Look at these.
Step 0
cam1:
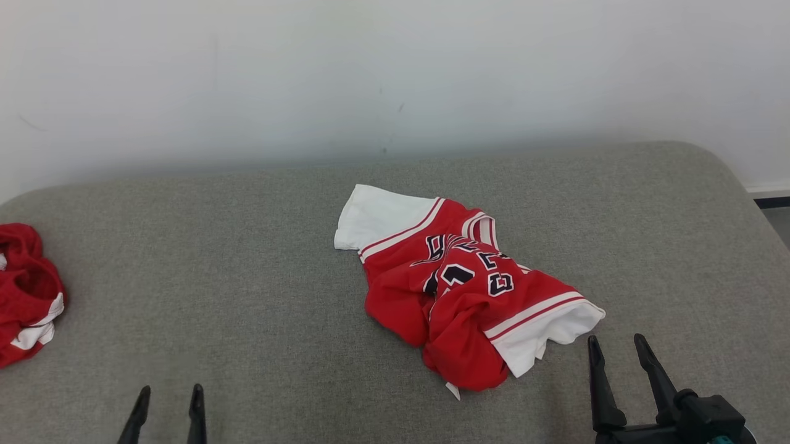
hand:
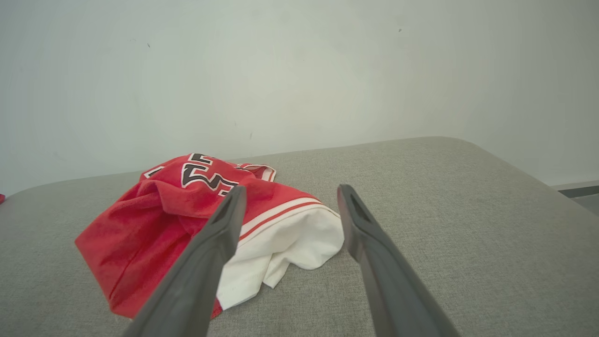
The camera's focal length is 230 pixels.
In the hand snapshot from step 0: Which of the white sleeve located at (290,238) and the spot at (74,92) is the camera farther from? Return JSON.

{"answer": "spot at (74,92)"}

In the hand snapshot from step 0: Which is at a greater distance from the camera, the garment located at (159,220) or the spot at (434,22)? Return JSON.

{"answer": "spot at (434,22)"}

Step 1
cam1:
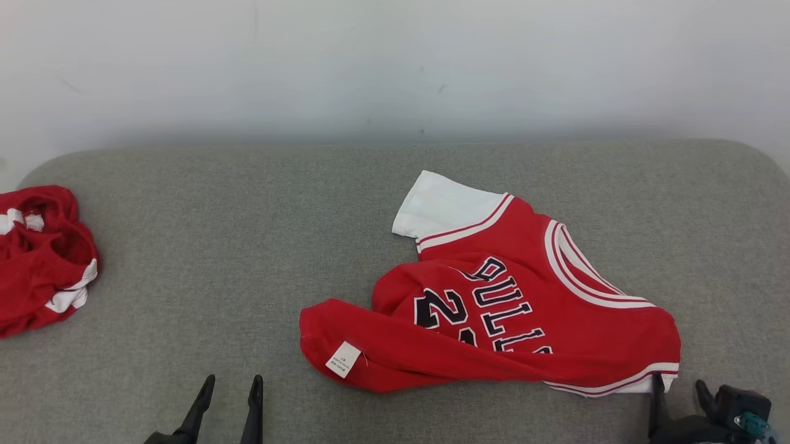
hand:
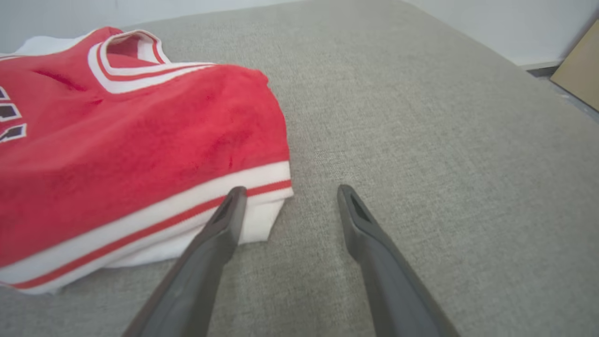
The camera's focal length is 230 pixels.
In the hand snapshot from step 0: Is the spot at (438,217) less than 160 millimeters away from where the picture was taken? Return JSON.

{"answer": false}

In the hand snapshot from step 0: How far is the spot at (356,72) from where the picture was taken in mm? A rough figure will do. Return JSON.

{"answer_mm": 540}

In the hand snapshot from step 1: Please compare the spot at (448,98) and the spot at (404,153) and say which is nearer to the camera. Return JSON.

{"answer": "spot at (404,153)"}

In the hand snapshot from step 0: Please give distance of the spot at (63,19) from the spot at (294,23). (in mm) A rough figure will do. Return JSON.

{"answer_mm": 536}

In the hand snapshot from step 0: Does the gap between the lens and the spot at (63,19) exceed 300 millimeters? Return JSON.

{"answer": true}

